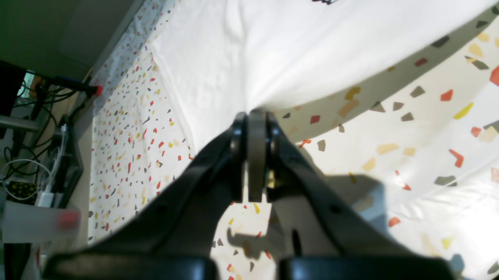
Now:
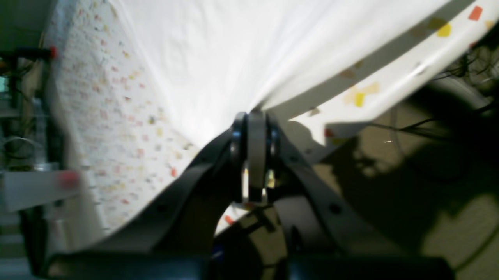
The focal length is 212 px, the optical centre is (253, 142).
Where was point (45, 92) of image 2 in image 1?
[76, 120]
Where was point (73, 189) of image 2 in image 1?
[69, 232]
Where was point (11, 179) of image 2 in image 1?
[11, 210]
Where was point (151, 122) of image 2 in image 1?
hidden
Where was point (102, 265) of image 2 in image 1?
on the gripper
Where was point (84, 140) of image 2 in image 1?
[98, 184]
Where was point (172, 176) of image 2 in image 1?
hidden
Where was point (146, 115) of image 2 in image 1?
hidden
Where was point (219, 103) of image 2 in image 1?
[260, 211]
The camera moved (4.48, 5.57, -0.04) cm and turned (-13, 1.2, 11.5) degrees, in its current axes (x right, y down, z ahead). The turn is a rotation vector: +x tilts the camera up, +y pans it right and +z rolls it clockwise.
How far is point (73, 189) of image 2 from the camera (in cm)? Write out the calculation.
Match in image 1: (69, 232)
Lens distortion: small
With the camera's turn undone = (69, 232) rotated by (13, -1.2, -11.5) degrees = (93, 213)
Disparity in y = 213 - 189 = 24 px
Pixels from centre = 213 - 142 = 71 px
Depth = (focal length · move down - pixels from centre · move ahead) / disparity = (212 · 5.57 - 71 · (-0.04)) / 24 = (1180.84 - (-2.84)) / 24 = 1183.68 / 24 = 49.3 cm
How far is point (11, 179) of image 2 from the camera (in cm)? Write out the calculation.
Match in image 1: (11, 210)
Lens distortion: too large to triangulate
Depth ≈ 40.5 cm
